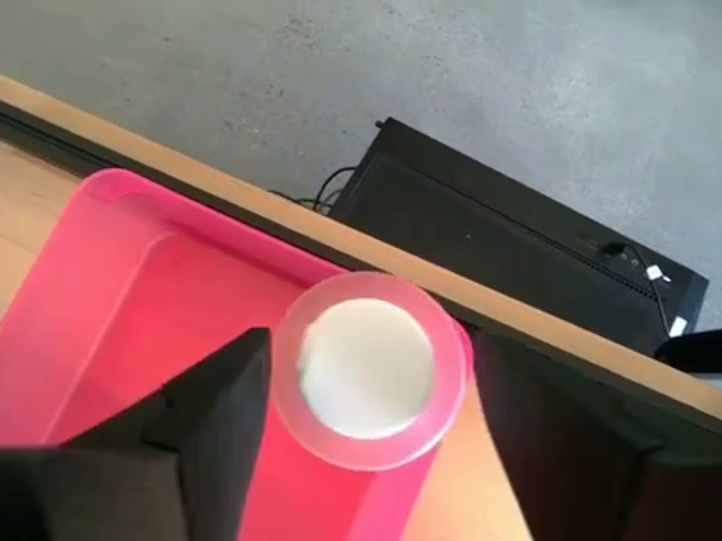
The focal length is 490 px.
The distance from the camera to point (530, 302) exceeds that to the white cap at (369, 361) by 50.3 centimeters.
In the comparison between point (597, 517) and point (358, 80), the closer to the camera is point (597, 517).
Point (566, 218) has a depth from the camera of 62.9 centimeters.
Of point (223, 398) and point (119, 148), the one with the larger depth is point (119, 148).
